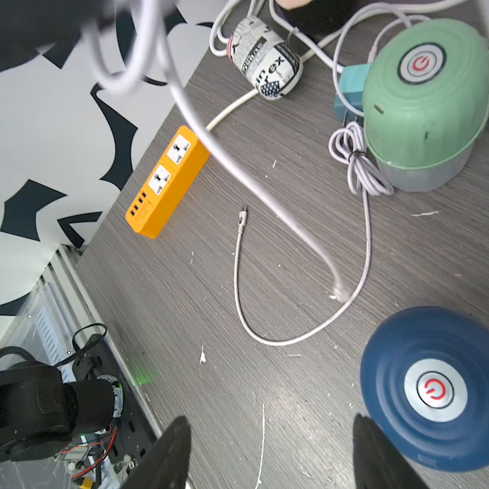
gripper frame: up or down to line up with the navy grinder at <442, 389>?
down
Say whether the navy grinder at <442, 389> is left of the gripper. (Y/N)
N
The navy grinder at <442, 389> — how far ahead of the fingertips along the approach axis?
4.7 centimetres
